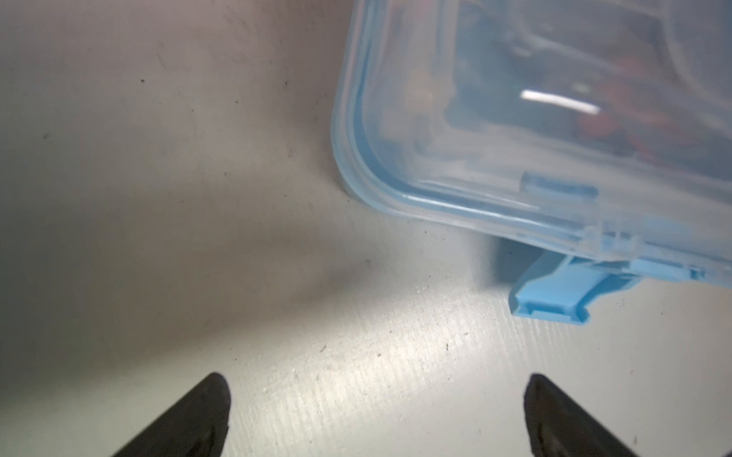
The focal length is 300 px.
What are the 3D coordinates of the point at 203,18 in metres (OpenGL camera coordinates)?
(-0.079, 0.097, -0.147)

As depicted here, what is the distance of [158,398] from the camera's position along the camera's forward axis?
146 millimetres

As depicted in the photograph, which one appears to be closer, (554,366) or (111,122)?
(111,122)

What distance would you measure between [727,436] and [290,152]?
363mm

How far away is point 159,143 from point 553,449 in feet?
0.61

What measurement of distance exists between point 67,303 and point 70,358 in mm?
23

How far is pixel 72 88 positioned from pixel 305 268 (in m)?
0.13

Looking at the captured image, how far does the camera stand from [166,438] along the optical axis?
2.83 inches

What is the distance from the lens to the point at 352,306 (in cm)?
16.2

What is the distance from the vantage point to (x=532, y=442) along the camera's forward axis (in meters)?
0.09

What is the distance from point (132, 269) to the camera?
0.470ft

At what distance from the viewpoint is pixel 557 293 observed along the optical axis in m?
0.16

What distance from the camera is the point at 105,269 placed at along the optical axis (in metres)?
0.14

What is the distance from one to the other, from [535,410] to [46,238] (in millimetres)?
202

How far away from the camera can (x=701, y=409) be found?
8.28 inches

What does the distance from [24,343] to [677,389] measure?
380 mm

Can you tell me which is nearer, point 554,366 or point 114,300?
point 114,300

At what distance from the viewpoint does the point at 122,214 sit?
14.2cm

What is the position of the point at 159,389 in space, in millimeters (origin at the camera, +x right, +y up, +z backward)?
(-96, -70, -146)

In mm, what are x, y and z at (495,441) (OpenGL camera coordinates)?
(78, -119, -179)

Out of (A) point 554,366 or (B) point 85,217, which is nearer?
(B) point 85,217
